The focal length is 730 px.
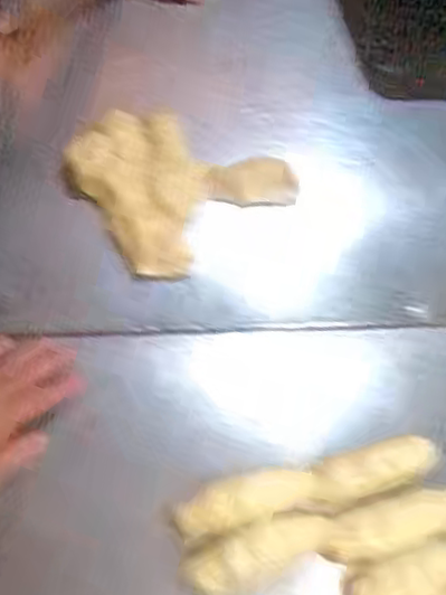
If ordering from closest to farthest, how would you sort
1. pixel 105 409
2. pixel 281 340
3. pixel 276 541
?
pixel 276 541 < pixel 105 409 < pixel 281 340

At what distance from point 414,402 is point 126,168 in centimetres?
35.3

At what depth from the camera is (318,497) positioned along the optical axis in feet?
1.865

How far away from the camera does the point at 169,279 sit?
672mm

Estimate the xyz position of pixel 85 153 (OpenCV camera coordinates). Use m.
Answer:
(-0.140, -0.146, 0.734)

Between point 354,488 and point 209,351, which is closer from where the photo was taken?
point 354,488

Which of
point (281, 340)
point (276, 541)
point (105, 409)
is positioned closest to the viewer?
point (276, 541)

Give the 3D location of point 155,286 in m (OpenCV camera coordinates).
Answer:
(-0.062, -0.010, 0.671)

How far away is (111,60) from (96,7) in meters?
0.184

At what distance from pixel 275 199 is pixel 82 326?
0.239 meters

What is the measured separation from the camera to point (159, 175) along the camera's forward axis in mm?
726

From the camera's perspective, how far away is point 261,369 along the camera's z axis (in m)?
0.648

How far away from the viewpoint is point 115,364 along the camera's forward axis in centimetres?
62.9

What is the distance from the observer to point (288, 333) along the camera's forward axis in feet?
2.194

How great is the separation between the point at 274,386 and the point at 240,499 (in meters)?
0.119

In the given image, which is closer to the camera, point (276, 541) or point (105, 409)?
point (276, 541)

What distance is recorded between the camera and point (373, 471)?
568 millimetres

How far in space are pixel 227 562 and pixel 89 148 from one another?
42.1cm

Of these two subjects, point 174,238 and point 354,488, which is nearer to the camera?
point 354,488

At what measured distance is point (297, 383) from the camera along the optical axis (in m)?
0.644

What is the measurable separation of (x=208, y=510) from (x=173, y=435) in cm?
7.1

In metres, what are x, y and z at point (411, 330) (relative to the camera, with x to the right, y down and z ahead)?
(0.175, 0.030, 0.686)

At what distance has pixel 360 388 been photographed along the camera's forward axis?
2.118 ft
